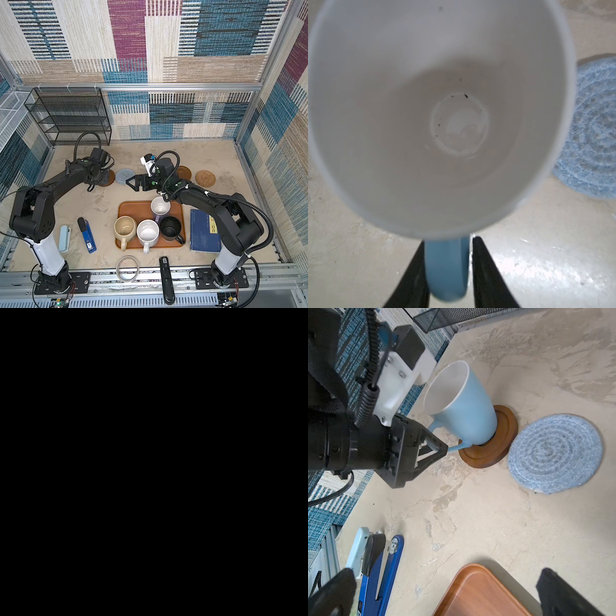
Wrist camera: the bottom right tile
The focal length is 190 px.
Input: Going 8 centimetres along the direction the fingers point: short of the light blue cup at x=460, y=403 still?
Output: Yes.
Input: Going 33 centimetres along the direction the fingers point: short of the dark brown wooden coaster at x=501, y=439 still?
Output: No.
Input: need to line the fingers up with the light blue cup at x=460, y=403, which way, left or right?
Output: Right.
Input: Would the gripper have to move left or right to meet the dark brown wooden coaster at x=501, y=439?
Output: Right.
